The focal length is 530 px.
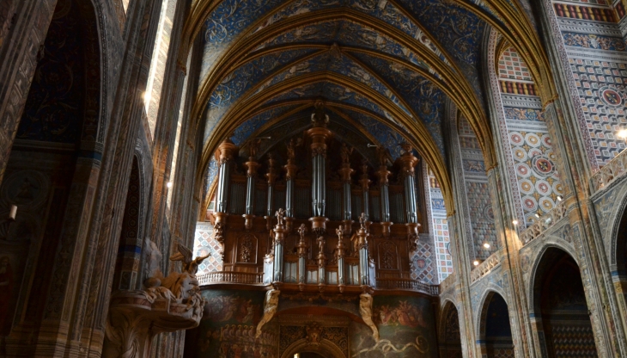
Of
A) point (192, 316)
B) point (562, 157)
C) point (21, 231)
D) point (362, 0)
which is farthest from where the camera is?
point (362, 0)

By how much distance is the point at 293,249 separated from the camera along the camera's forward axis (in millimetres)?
21312

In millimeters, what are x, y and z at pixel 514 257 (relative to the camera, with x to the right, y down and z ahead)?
(5687, 2228, 15156)

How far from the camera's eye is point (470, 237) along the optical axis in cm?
1916

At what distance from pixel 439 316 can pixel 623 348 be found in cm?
1038

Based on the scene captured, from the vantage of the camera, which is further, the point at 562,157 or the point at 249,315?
the point at 249,315

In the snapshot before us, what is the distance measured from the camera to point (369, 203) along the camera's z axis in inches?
907

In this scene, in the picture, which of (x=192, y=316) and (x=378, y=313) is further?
(x=378, y=313)

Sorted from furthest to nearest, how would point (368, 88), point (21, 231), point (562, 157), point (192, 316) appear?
1. point (368, 88)
2. point (562, 157)
3. point (192, 316)
4. point (21, 231)

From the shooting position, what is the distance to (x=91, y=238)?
6.14 m

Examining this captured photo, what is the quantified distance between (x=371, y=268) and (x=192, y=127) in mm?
8900

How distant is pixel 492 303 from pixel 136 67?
553 inches

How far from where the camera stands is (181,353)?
16.2m

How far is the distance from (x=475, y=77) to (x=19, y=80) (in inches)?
627

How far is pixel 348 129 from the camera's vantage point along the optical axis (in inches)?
985

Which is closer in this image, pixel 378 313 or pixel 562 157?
pixel 562 157

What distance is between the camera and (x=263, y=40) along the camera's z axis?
1814 cm

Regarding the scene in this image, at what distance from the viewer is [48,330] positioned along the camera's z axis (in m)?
5.54

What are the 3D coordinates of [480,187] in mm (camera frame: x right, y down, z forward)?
(6314, 308, 20203)

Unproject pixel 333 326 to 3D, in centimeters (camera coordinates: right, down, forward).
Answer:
(78, 569, 2064)

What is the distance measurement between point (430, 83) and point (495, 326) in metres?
9.18

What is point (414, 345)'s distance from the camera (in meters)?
20.3

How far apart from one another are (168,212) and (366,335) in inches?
414
